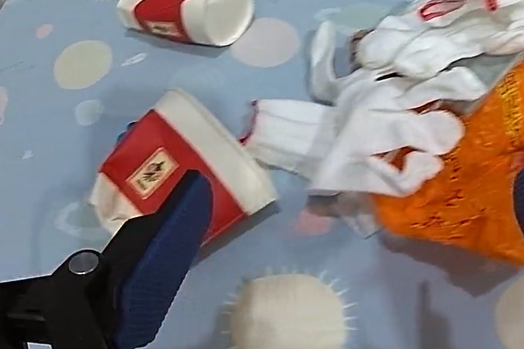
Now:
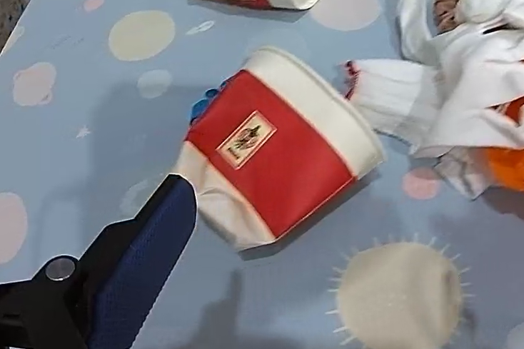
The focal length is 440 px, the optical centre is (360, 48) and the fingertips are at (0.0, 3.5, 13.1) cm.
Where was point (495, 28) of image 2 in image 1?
[387, 75]
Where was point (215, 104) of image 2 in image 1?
[128, 138]
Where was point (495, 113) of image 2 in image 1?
[379, 161]
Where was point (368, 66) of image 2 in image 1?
[270, 106]
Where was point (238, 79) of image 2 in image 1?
[148, 117]
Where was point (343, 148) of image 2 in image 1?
[233, 187]
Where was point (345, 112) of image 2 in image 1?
[236, 153]
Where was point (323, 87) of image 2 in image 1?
[218, 129]
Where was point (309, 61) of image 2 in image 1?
[213, 101]
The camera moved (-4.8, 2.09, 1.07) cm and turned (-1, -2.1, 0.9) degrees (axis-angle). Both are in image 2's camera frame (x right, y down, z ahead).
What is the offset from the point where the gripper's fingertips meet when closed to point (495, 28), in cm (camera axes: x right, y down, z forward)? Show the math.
Same point in image 1: (387, 75)
Lens distortion: small
Without the rotation = (387, 75) rotated by (1, 2.1, -0.9) degrees = (404, 67)
Shift in x = 404 - 495 = -91 px
Pixels from centre = 404 - 360 = 44 px
Depth = (focal length * move right - pixels from centre * move ahead) / shift = (440 * (-4.8) - 44 * 1.07) / (-91) = (-2112 - 47.08) / (-91) = -2159.08 / (-91) = 23.7 cm
Right of the camera ≈ 7.5 cm
Down from the camera ≈ -1.1 cm
Offset = (right, down, depth) - fingertips = (7.5, -1.1, 23.7) - (0.0, 3.5, 13.1) = (7.5, -4.6, 10.6) cm
Between the fingers? no
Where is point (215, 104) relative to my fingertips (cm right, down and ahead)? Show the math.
Same point in image 1: (128, 138)
Lens distortion: too large to triangulate
Estimated depth ≈ 20.8 cm
Right of the camera ≈ -7.1 cm
Down from the camera ≈ 2.8 cm
Offset = (right, down, depth) - fingertips = (-7.1, 2.8, 20.8) - (0.0, 3.5, 13.1) = (-7.1, -0.7, 7.7) cm
Between the fingers? no
